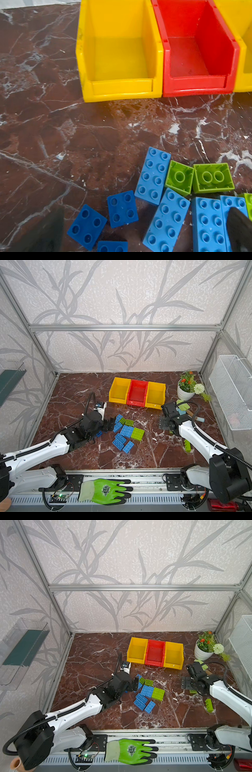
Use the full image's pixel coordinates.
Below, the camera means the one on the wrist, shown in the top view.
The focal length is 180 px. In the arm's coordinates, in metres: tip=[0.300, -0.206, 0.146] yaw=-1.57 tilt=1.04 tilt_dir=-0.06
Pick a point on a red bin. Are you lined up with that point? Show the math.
Red bin: pixel (220, 31)
Going straight down, the gripper lands at: (132, 230)
Error right in the image ≈ 0.138 m
Error up in the image ≈ 0.269 m
Image right, in the arm's axes = (cos(yaw), sin(yaw)) = (cos(-1.57), sin(-1.57)) = (0.001, -1.000)
Image up, in the arm's axes = (-sin(yaw), cos(yaw)) = (1.000, 0.001)
Move = error right × image right + error up × image up = 0.138 × (0.001, -1.000) + 0.269 × (1.000, 0.001) = (0.269, -0.138) m
New position = tip + move = (0.300, -0.206) + (0.269, -0.138) = (0.569, -0.344) m
Distance to move = √(0.269² + (-0.138)²) = 0.302 m
Lined up (within 0.02 m)? 0.302 ≥ 0.02, so no
